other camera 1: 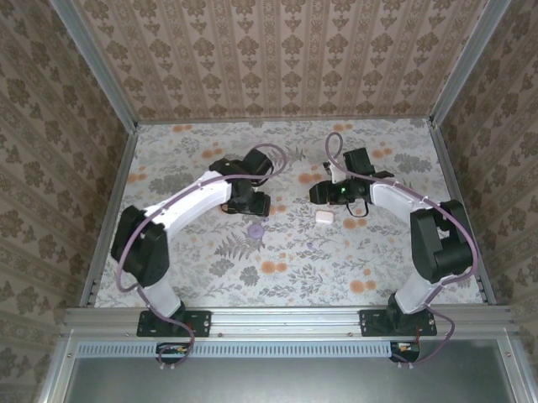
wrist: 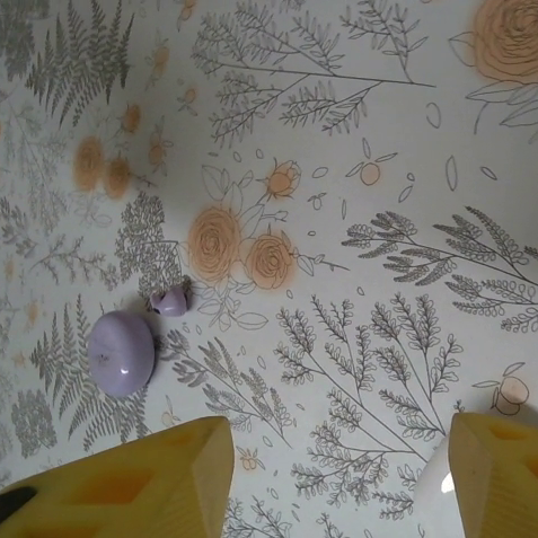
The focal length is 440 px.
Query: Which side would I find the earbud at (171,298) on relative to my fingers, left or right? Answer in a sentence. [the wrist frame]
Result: Measured against the claw, the earbud at (171,298) lies left.
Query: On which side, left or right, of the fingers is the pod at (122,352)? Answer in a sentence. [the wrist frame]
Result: In the photo, the pod at (122,352) is found to the left of the gripper.
